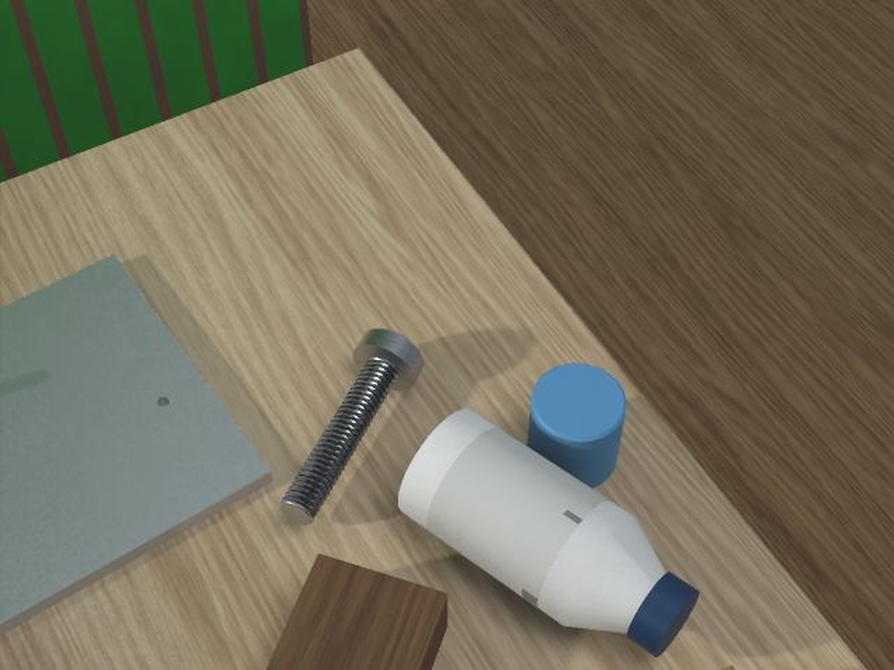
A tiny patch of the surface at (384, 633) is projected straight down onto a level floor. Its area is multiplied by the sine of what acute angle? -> Around 90 deg.
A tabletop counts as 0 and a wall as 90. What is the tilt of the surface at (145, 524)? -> Around 0 deg.
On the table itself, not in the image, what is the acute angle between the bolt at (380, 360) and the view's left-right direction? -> Around 65 deg.
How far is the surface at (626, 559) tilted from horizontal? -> Around 28 deg.
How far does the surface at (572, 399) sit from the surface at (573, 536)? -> Around 6.9 cm.
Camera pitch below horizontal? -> Around 52 deg.
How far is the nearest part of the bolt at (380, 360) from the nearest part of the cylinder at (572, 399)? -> Around 5.5 cm.
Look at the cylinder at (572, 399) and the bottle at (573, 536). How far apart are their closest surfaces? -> Around 0.7 cm.
